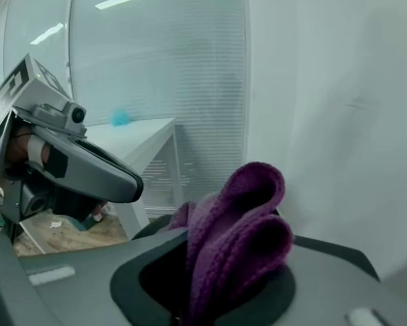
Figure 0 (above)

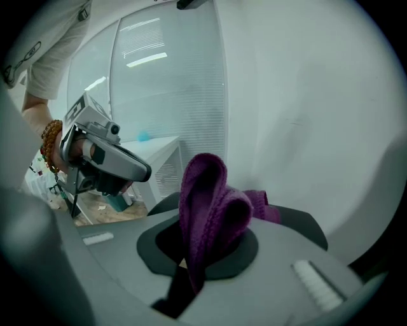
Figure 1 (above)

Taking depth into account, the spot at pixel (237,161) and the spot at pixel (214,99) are 0.580 metres apart.
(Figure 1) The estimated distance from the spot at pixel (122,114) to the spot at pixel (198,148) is 0.835 metres.
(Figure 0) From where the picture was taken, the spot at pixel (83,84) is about 0.734 metres away.
